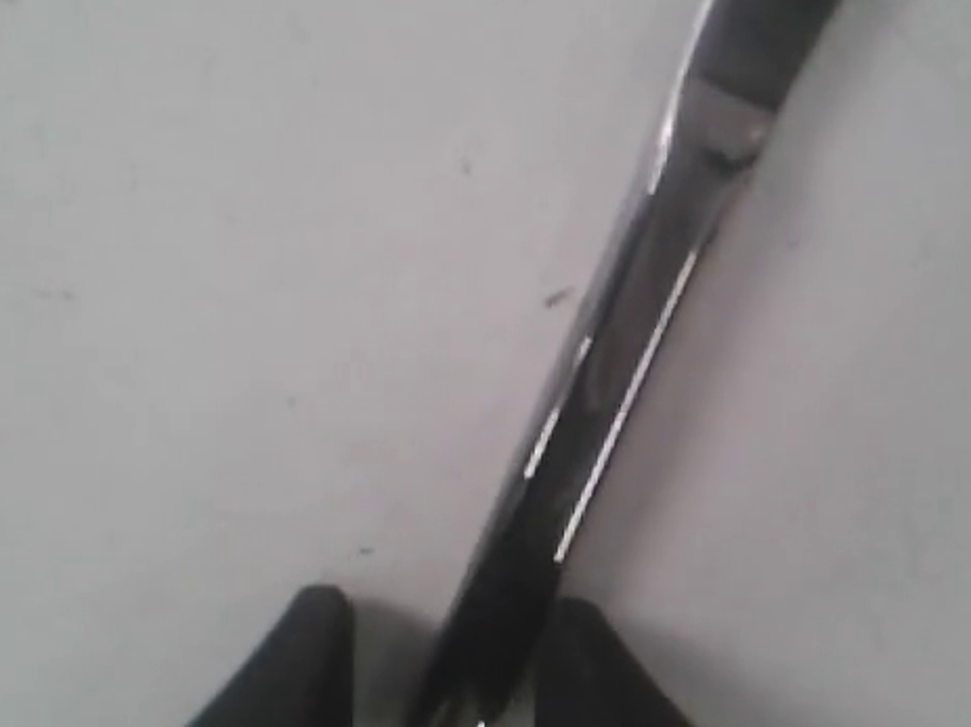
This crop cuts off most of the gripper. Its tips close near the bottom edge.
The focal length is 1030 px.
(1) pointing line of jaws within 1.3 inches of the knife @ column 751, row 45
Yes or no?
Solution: no
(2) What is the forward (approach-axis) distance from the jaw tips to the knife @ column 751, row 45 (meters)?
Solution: 0.018 meters
